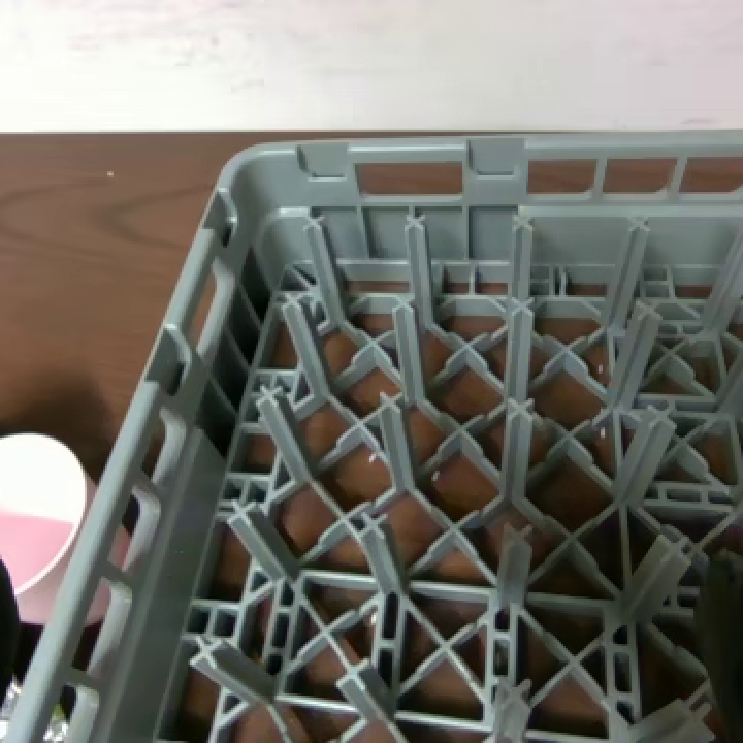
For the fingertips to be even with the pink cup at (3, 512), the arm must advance 16.7 cm.
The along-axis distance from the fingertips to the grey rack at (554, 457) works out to 21.4 cm.
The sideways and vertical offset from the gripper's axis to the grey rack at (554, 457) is 9.7 cm to the right and 10.8 cm down.
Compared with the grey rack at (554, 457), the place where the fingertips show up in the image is lower.
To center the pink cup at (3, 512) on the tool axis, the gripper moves 15.6 cm to the left and 10.8 cm down.
